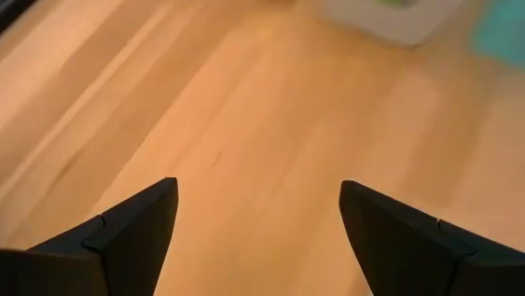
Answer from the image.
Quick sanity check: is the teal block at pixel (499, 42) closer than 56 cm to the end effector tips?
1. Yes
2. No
1.
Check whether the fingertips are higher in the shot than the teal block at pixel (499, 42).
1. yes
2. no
2.
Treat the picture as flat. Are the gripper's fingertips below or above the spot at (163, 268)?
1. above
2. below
1.
